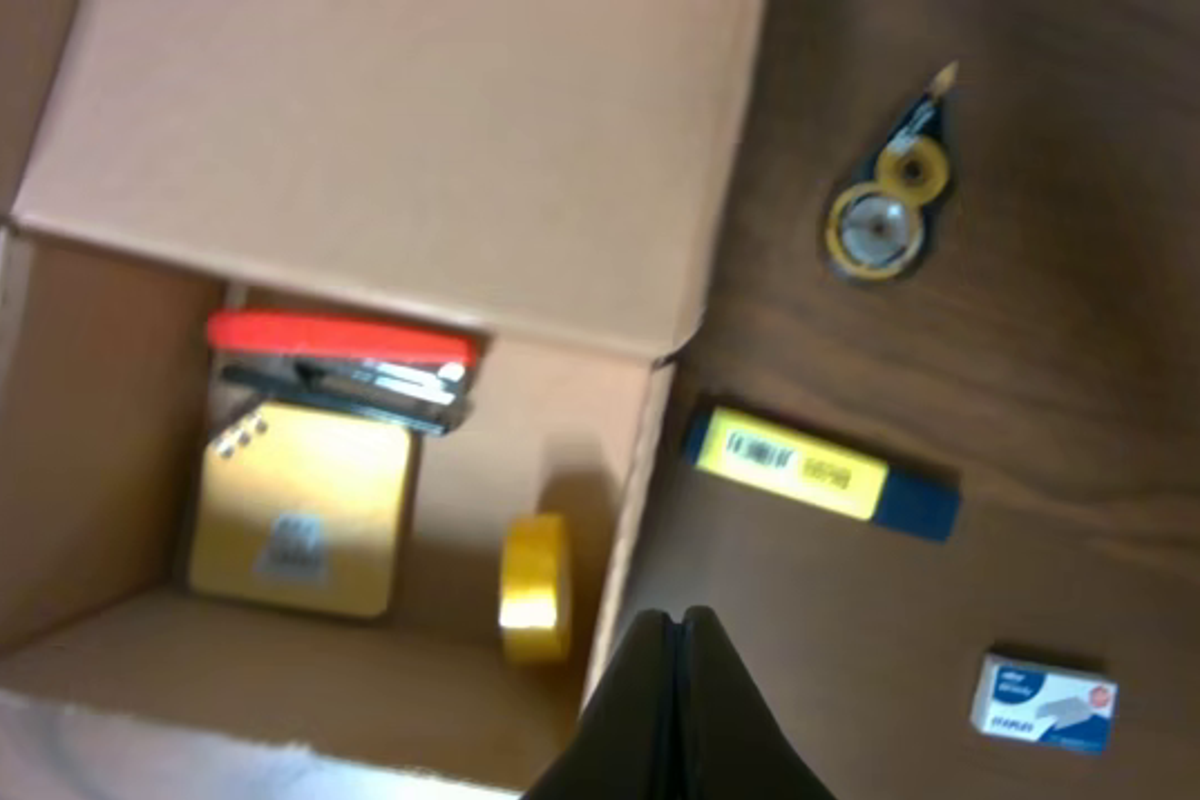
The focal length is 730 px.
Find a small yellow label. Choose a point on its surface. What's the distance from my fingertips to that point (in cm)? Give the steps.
Where the fingertips would meet: pixel (664, 665), depth ≈ 9.5 cm
Small yellow label: pixel (758, 454), depth ≈ 29.5 cm
Ahead = object depth - fingertip depth = 29.5 - 9.5 = 20.0 cm
Right of the fingertips ≈ 3.8 cm
Down from the fingertips ≈ -1.2 cm
Straight-line distance = √(ahead² + right² + down²) = √(20.0² + 3.8² + (-1.2)²) = 20.4 cm
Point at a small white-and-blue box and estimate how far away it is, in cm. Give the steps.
Location: (1042, 705)
Edge pixels: (977, 692), (1111, 718)
Span in the image = √((1111 - 977)² + (718 - 692)²) = 136 px
Real span ≈ 5.6 cm
Distance = focal length · real span / span in the image = 730 · 5.6 / 136 = 30.1 cm
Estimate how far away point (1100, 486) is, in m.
0.314
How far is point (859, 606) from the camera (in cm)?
31.3
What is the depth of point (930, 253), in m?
0.308
